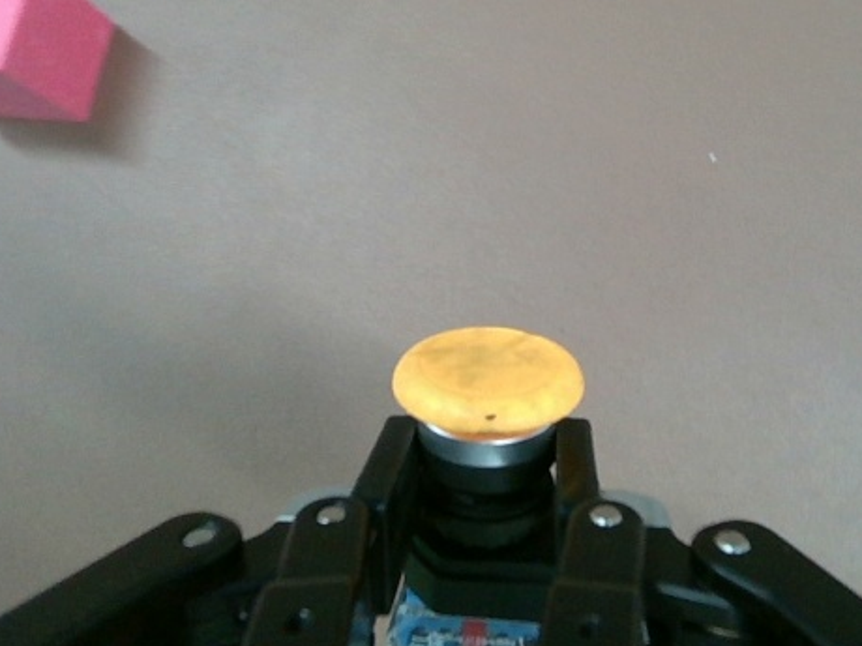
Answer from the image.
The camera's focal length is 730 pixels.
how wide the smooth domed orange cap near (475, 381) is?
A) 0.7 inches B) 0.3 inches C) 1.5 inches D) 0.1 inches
C) 1.5 inches

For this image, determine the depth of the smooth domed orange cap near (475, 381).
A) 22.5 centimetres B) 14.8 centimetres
B) 14.8 centimetres

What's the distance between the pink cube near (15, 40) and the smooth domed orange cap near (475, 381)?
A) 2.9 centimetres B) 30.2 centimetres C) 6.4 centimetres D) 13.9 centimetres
B) 30.2 centimetres

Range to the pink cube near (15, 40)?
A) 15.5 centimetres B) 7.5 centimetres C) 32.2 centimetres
C) 32.2 centimetres

